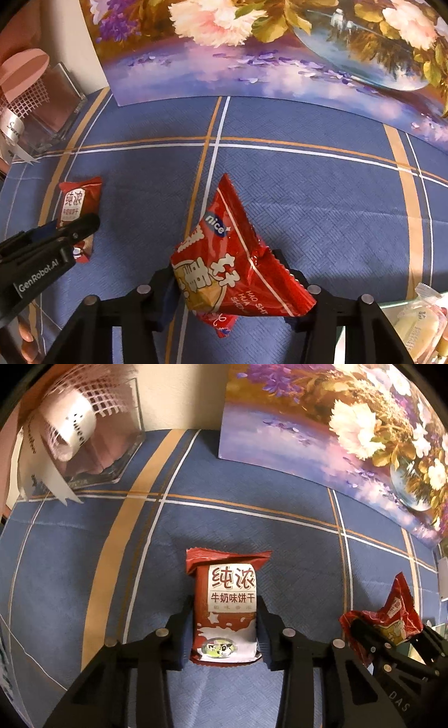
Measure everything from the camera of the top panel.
What is the distance between the camera and the spot at pixel (79, 255)?
1) 170 mm
2) 85 mm
3) 120 mm
4) 241 mm
=> 3) 120 mm
dist the bright red snack bag seen at (232, 269) to the spot at pixel (223, 43)?
1) 315 mm
2) 187 mm
=> 2) 187 mm
How far back from the lens is the bright red snack bag seen at (232, 269)?
1) 70 mm
2) 371 mm
3) 122 mm
4) 213 mm
=> 1) 70 mm
Estimate, in the real 3D scene, the distance from the spot at pixel (208, 141) to the flower painting seen at (285, 47).
1) 120 mm
2) 69 mm
=> 1) 120 mm
How far is the spot at pixel (223, 43) from me, looking through this camera?
1) 75 mm
2) 106 mm
3) 148 mm
=> 3) 148 mm
What is the distance between the camera and the flower painting seen at (285, 47)?
1) 90 mm
2) 58 mm
3) 139 mm
=> 3) 139 mm
Looking at this photo, would you say the spot at pixel (145, 297) is nearer to the camera than the spot at pixel (147, 199)?
1) Yes
2) No
=> 1) Yes
